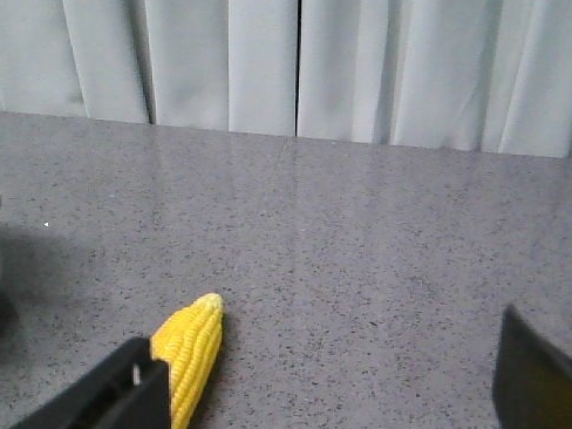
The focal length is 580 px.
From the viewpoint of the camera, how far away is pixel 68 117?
80.9cm

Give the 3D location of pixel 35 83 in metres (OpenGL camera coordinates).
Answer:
(-0.332, 0.174, -0.794)

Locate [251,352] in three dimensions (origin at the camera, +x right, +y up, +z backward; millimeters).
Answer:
(-25, -101, -427)

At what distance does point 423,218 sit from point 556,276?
0.141 meters

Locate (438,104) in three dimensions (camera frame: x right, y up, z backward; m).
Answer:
(0.194, 0.139, -0.725)

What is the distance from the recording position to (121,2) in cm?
72.4

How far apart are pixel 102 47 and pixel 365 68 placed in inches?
13.10

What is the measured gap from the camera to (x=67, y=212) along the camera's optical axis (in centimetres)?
59.3

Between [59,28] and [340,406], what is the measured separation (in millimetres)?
605

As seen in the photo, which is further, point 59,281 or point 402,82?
point 402,82

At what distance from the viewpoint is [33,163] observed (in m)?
0.687

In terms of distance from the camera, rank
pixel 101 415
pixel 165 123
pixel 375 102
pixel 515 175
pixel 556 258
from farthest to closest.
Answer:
pixel 165 123 > pixel 375 102 > pixel 515 175 > pixel 556 258 > pixel 101 415

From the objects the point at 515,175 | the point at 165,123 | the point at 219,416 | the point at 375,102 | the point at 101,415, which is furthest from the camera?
the point at 165,123

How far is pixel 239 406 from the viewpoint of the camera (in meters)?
0.384

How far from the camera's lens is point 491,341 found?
438mm

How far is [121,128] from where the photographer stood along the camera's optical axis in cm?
78.5

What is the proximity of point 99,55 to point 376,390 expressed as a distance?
1.871ft

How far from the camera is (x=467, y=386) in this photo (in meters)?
0.399

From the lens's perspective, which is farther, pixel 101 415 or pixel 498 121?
pixel 498 121

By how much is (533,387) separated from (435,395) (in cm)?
31.9

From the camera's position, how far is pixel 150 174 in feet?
2.202

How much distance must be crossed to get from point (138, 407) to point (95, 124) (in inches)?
29.20

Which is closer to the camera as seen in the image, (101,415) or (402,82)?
(101,415)
